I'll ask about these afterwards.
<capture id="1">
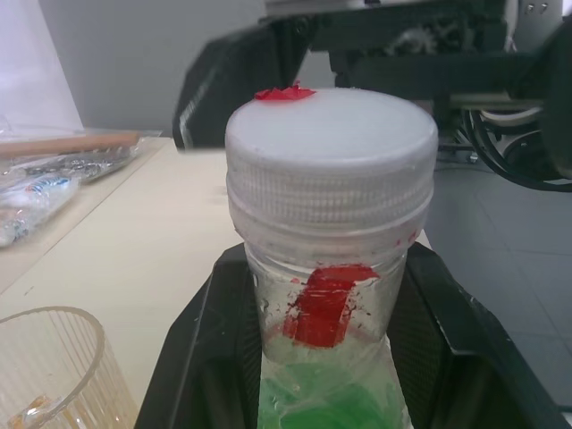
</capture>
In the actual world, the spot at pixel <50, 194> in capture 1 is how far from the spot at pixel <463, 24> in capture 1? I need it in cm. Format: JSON {"value_cm": 43}
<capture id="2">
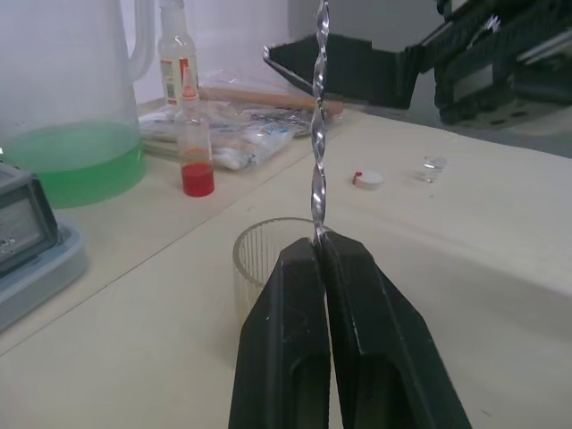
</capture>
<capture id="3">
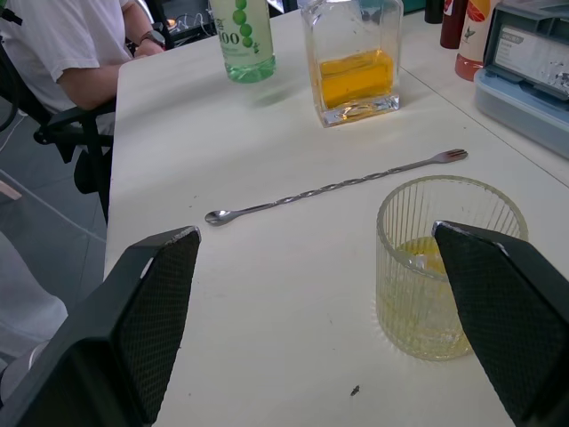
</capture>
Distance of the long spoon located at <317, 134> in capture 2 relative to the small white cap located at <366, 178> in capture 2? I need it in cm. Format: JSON {"value_cm": 35}
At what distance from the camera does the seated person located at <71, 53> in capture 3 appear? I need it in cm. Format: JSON {"value_cm": 79}
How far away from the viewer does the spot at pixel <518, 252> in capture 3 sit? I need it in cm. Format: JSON {"value_cm": 7}
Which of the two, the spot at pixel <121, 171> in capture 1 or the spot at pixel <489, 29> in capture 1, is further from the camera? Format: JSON {"value": "spot at pixel <121, 171> in capture 1"}
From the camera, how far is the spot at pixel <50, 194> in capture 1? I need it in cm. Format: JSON {"value_cm": 39}
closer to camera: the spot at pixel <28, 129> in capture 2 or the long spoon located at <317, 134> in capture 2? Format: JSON {"value": "long spoon located at <317, 134> in capture 2"}
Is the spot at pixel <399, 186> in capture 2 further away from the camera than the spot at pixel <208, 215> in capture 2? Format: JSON {"value": true}
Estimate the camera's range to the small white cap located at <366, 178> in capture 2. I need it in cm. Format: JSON {"value_cm": 45}
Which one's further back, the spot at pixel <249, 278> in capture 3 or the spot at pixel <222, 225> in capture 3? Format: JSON {"value": "spot at pixel <222, 225> in capture 3"}
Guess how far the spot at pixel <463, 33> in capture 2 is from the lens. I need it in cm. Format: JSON {"value_cm": 14}
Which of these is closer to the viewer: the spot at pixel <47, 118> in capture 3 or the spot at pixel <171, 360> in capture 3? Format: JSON {"value": "spot at pixel <171, 360> in capture 3"}
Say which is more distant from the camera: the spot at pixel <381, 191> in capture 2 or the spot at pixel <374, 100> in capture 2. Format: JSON {"value": "spot at pixel <381, 191> in capture 2"}
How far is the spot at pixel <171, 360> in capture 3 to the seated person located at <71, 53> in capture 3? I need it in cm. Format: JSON {"value_cm": 93}
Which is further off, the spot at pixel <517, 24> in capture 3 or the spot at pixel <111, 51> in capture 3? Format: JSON {"value": "spot at pixel <111, 51> in capture 3"}
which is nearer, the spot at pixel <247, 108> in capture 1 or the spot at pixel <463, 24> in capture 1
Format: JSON {"value": "spot at pixel <247, 108> in capture 1"}
